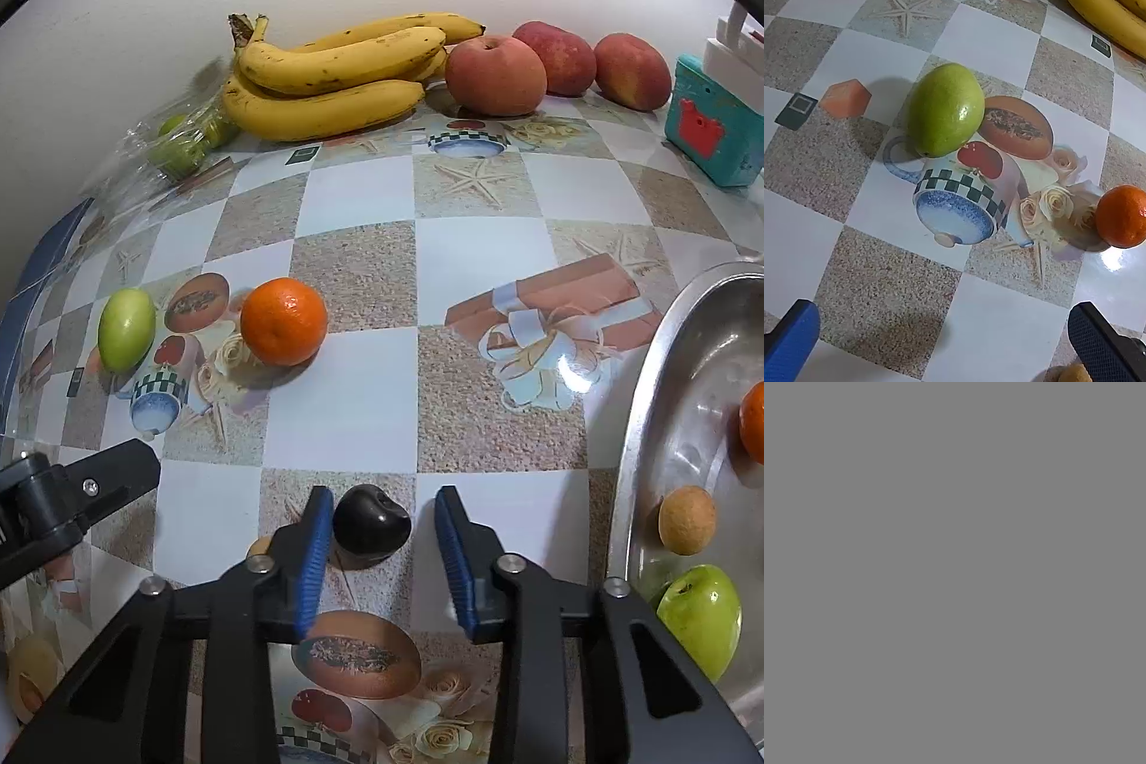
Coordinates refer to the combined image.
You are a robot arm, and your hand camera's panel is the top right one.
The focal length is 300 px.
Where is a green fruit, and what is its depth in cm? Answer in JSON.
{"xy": [945, 110], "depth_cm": 13.6}
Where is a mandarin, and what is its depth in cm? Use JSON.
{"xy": [1126, 216], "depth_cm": 13.8}
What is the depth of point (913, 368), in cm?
13.9
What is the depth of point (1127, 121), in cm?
18.5
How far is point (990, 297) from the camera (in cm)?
15.2
